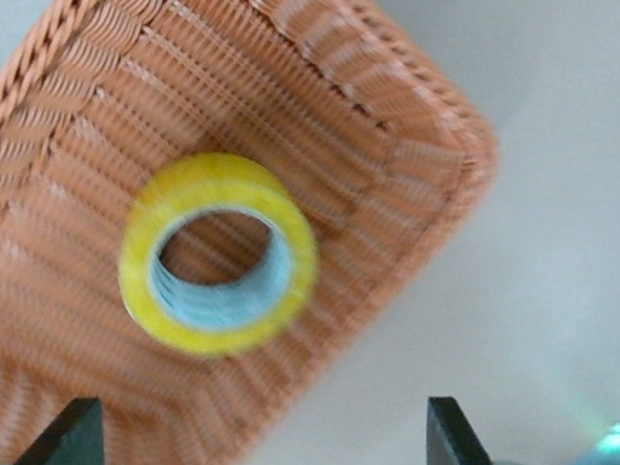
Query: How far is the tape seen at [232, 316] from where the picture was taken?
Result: 13.4 inches
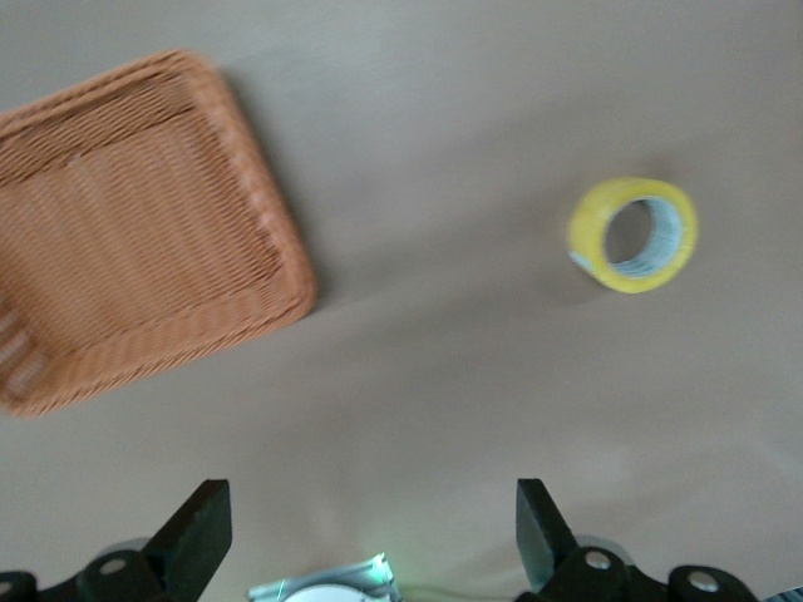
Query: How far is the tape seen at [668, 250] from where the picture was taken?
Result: 19.2 inches
